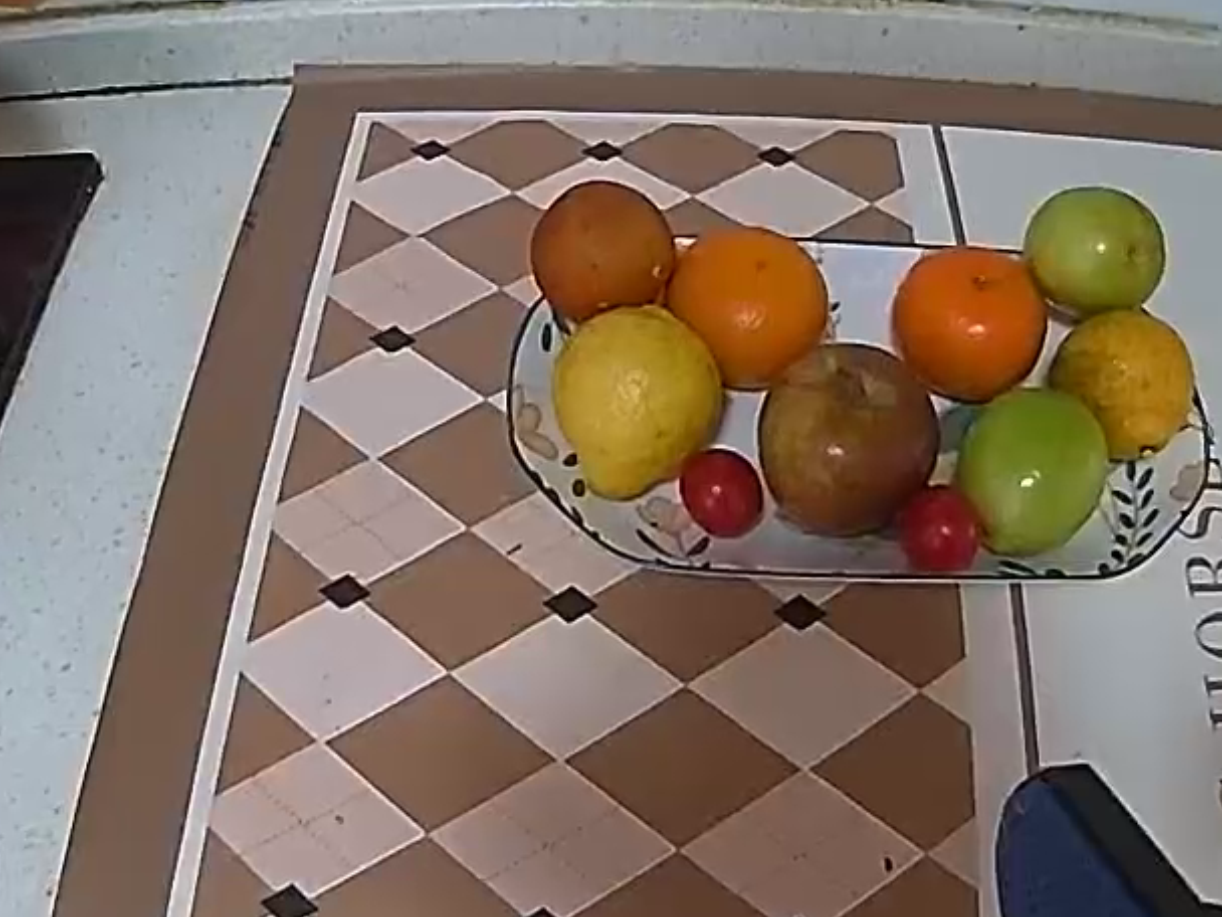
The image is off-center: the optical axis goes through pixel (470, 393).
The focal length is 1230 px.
With axes x right, y down, z forward, give the vector in cm that goes from the camera to the yellow lemon.
Answer: [5.0, -0.3, 41.9]
Tell me the x, y and z of the reddish apple as seen from the camera, in cm, with x right, y down, z forward.
Answer: [12.1, 1.0, 39.8]
